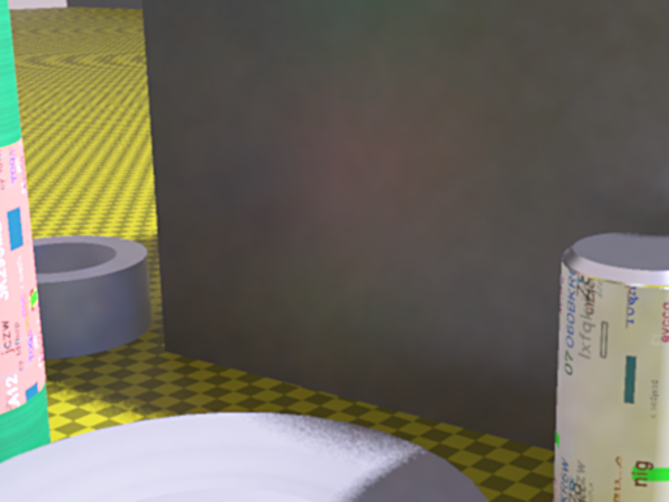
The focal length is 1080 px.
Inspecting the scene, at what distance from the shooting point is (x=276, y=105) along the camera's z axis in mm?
575

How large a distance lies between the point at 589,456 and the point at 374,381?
0.603 ft

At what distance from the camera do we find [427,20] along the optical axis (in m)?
0.51

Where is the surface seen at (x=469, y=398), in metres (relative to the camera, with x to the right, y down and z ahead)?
(0.068, 0.074, 0.543)

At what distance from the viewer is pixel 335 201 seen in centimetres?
56.6

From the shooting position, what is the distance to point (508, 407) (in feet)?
1.74

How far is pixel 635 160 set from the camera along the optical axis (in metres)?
0.46

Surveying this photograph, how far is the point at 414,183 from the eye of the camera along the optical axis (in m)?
0.53

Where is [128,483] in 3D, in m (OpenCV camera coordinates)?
(-0.091, 0.103, 0.486)

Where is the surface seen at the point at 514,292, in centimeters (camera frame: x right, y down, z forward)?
(8.6, 2.0, 51.4)

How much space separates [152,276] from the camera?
2.723 ft

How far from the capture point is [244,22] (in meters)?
0.57

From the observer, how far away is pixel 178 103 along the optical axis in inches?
24.28
